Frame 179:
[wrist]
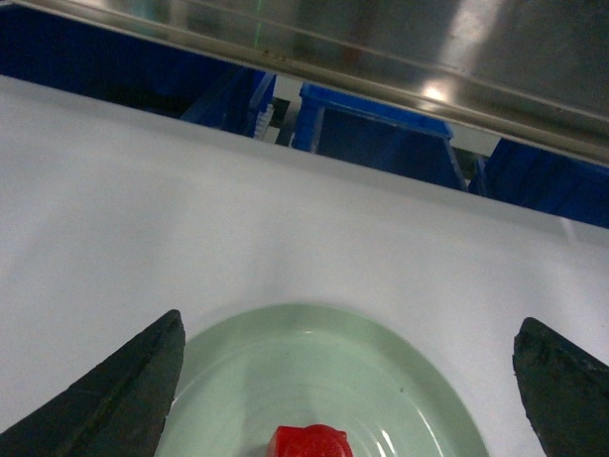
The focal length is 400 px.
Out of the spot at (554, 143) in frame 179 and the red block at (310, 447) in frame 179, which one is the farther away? The spot at (554, 143) in frame 179
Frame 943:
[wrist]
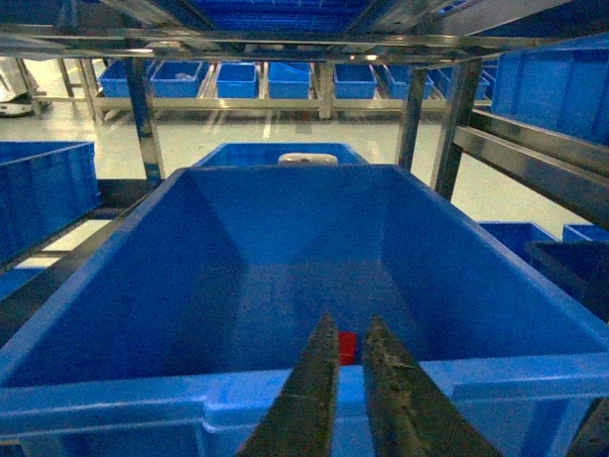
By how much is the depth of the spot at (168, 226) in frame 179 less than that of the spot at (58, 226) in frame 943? 61.9 cm
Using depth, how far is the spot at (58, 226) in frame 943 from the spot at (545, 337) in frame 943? 94.8 cm
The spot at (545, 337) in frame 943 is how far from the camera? 26.9 cm
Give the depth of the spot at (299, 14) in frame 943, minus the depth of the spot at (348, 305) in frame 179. 32.8 cm
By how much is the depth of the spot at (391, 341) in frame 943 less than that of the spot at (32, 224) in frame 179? 16.5 cm
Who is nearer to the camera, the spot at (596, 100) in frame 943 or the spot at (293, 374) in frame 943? The spot at (293, 374) in frame 943
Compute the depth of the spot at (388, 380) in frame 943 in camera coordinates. 7.6 cm
